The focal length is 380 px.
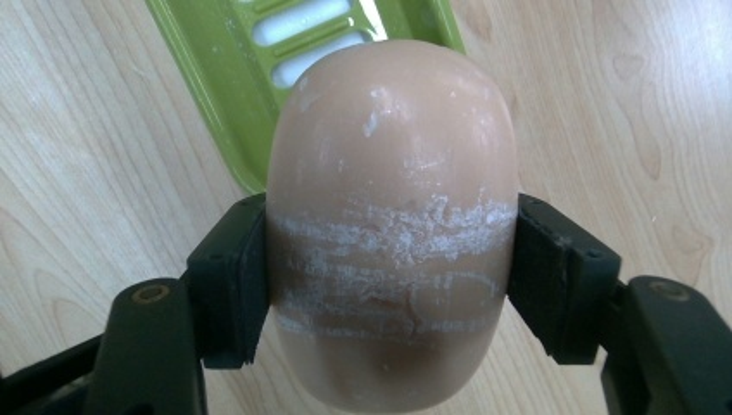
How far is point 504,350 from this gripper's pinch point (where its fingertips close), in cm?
11.7

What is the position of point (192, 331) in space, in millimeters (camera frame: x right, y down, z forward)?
(-26, 19, 56)

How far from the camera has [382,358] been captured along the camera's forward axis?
0.074 metres

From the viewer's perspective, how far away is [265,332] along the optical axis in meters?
0.177

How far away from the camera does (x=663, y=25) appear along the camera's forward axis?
0.167 meters

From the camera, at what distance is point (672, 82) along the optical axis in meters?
0.172

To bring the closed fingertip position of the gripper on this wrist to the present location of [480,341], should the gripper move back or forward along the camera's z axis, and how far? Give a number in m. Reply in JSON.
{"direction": "back", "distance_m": 0.039}

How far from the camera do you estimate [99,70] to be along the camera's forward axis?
151 millimetres

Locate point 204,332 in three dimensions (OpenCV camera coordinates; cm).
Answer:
(-2.8, 2.2, 6.5)

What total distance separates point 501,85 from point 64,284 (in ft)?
0.703

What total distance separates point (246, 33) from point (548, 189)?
0.491ft

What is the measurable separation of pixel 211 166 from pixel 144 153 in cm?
2.8

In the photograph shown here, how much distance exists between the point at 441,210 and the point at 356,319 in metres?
0.026

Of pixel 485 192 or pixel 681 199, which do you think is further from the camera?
pixel 681 199

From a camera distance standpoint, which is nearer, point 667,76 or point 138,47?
point 138,47

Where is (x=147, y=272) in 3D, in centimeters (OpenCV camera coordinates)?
(-9.8, 2.9, 16.8)

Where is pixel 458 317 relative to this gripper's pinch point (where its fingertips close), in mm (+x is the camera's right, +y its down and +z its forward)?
(8, 12, -44)

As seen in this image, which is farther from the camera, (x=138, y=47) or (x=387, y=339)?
(x=138, y=47)

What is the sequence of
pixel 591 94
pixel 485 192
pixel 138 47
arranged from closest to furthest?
pixel 485 192 → pixel 138 47 → pixel 591 94

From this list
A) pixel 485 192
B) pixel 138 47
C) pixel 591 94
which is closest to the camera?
pixel 485 192

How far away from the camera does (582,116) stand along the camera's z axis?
17.2 centimetres

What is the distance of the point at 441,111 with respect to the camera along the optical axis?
6.1 cm

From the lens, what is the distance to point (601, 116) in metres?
0.173

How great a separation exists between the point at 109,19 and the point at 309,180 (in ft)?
0.464

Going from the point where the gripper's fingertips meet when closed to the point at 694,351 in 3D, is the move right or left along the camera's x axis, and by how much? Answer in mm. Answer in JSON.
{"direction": "right", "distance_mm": 37}

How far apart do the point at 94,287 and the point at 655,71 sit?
0.897ft

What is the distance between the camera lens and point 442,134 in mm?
61
